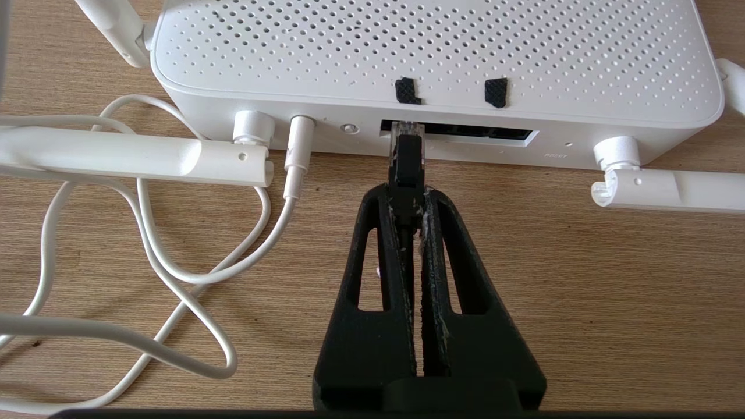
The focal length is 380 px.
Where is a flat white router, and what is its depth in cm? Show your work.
Location: (430, 59)
Opposite edges: (162, 84), (722, 84)
Span in the image = 722 - 162 = 560 px
Real span ~ 19.1 cm
Depth = focal length * real span / span in the image = 380 * 19.1 / 560 = 13.0 cm
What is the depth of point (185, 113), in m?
0.134
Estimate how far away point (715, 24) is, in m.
0.196
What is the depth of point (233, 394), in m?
0.124
